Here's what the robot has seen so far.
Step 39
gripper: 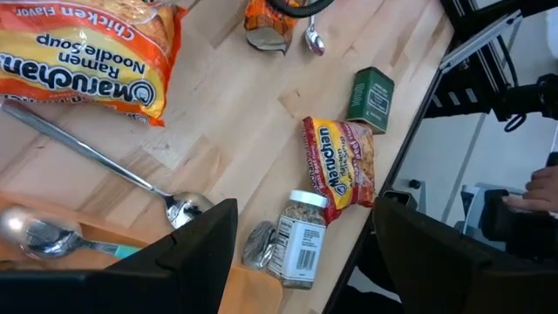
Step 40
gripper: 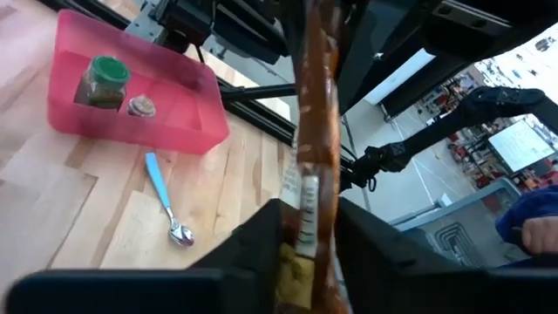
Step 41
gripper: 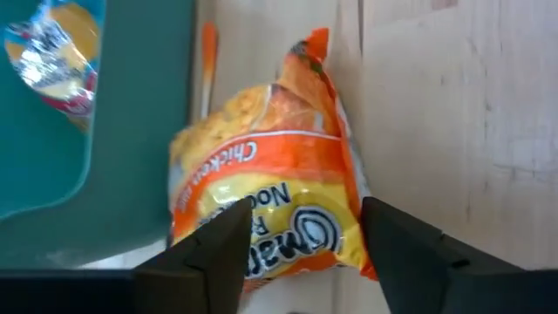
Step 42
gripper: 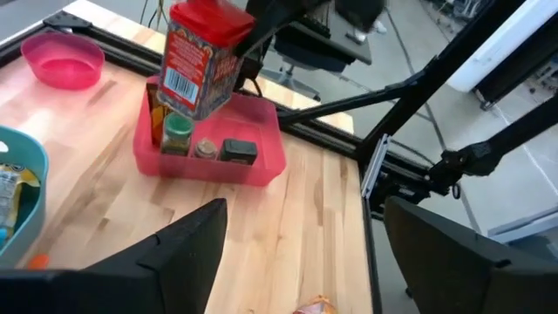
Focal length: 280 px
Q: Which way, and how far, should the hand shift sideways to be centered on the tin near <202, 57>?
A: Left 6.7 centimetres
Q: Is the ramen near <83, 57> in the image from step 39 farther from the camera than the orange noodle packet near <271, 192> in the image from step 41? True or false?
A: True
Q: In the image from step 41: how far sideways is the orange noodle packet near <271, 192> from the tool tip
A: Left 1.4 centimetres
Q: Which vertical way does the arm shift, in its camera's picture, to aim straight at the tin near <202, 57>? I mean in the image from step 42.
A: Up
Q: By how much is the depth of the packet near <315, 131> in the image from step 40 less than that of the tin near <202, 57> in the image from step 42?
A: 11.7 centimetres
